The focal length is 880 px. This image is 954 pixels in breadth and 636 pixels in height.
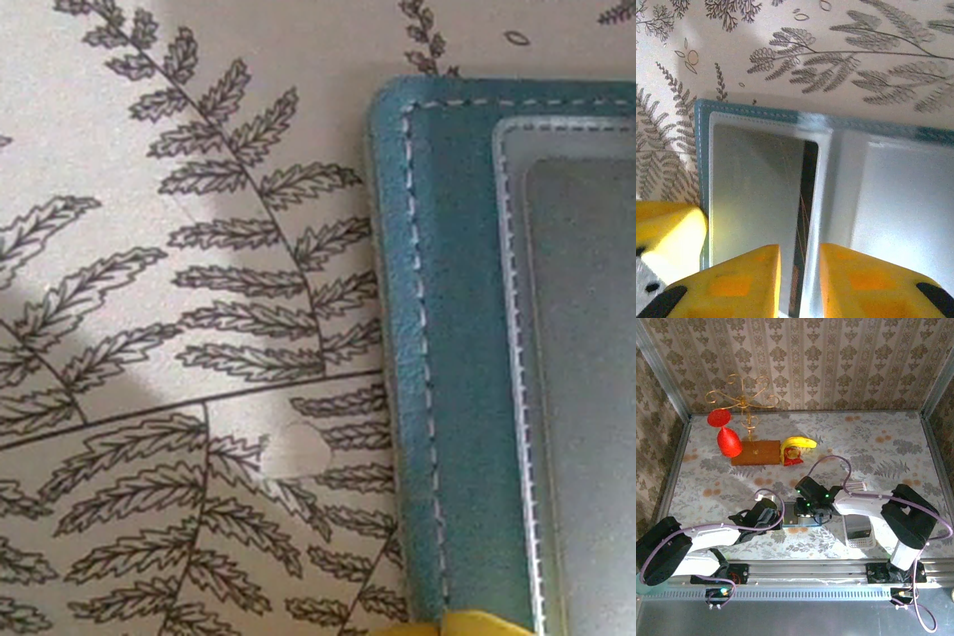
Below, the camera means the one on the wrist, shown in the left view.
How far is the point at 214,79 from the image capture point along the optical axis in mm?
95

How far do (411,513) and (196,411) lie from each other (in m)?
0.03

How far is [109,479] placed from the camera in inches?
3.45

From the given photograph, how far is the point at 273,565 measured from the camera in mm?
91

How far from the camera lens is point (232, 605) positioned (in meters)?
0.09

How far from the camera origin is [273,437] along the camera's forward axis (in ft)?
0.30

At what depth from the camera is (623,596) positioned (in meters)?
0.10

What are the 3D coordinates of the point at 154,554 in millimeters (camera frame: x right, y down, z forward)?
(-16, 23, 88)

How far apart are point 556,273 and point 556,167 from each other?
1.3 centimetres

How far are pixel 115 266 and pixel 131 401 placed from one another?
0.01 m

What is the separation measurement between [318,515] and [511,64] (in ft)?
0.19

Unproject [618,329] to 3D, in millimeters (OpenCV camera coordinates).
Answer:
(36, 1, 102)

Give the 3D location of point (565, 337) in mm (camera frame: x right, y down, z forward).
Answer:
(29, 2, 100)

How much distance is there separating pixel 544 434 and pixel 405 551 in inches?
0.81

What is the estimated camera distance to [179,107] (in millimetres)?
94

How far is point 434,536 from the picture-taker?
0.09 metres

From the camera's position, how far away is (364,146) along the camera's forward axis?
0.326 feet
